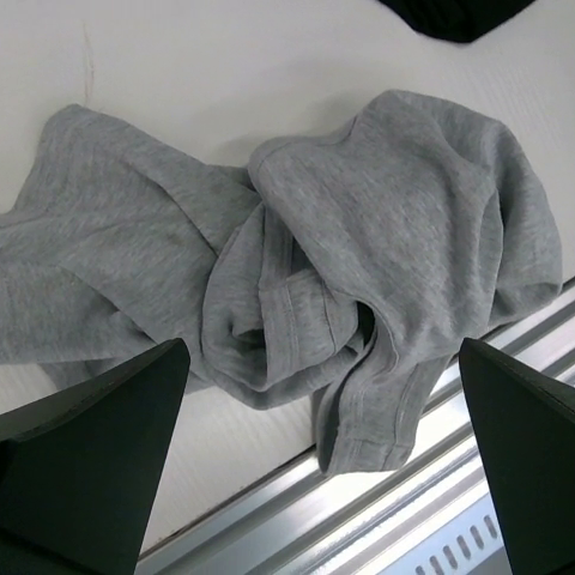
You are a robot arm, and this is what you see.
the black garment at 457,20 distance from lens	0.290 m.
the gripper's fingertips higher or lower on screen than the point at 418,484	Higher.
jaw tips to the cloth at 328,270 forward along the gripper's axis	0.049 m.
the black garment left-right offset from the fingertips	Right: 0.082 m.
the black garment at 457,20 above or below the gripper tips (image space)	Above.
